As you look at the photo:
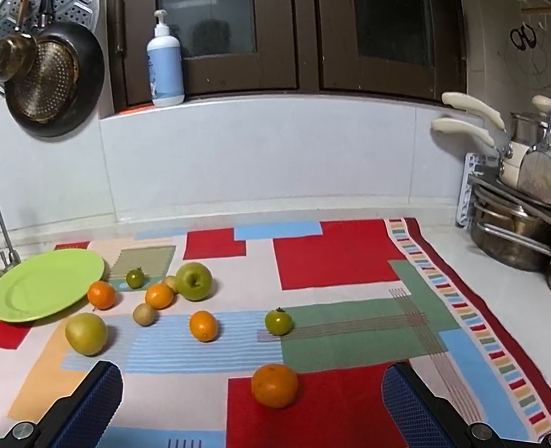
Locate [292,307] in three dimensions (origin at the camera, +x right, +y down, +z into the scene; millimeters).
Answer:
(21, 102, 378)

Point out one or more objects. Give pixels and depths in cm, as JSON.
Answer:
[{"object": "green apple", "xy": [194, 280], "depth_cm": 38.1}, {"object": "yellow-green pear", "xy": [86, 333], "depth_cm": 27.7}, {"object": "green plate", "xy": [44, 284], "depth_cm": 41.4}]

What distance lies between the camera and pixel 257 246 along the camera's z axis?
53.3cm

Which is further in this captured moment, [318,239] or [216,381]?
[318,239]

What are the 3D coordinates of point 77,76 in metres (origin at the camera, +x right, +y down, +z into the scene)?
(-0.320, -0.262, 0.415)

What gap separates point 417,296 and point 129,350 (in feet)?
1.209

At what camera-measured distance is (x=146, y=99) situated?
21.66 inches

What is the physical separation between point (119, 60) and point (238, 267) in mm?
465

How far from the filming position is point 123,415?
223 millimetres

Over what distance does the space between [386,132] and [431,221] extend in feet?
0.697

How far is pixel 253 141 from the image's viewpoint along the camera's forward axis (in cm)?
54.1

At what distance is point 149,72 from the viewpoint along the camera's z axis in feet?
1.602

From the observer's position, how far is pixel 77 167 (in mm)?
515

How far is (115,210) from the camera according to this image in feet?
1.832

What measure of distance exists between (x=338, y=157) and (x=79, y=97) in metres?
0.473

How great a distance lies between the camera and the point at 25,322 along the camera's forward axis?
33.0cm

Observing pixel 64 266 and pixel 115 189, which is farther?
pixel 115 189

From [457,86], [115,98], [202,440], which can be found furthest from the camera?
[457,86]
